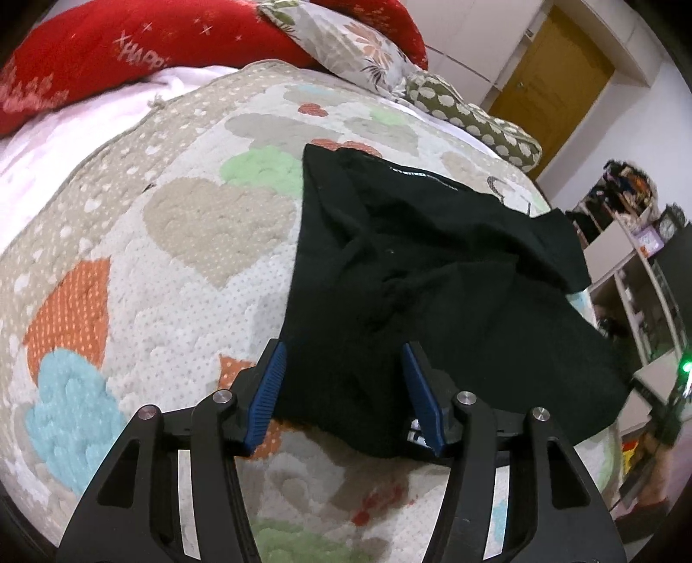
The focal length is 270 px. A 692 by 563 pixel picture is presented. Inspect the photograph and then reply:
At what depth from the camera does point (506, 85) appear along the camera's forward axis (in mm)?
1693

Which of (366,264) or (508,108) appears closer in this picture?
(366,264)

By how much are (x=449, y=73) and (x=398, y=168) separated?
6.439 feet

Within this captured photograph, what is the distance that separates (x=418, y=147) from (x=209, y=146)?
0.307 meters

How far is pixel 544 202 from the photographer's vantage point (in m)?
0.502

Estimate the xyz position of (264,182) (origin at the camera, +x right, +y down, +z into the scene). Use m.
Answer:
(-0.070, -0.091, 0.221)

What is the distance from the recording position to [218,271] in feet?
0.527

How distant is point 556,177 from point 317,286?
3.295 meters

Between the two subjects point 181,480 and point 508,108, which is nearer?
point 181,480

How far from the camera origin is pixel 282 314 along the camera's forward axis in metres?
0.160

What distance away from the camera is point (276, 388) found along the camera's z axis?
0.104 metres

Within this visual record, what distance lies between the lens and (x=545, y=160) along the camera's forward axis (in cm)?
217.1

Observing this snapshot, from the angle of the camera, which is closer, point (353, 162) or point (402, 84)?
point (353, 162)

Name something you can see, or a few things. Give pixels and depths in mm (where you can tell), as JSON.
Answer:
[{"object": "quilted bed cover", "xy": [173, 243], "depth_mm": 160}, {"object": "dotted olive pillow", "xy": [476, 117], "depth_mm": 524}, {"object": "floral pillow", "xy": [346, 43]}]

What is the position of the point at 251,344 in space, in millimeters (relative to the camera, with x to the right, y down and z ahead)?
(-52, 34, 142)

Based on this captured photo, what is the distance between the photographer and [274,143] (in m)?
0.262

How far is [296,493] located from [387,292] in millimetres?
129

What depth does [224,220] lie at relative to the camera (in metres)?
0.185
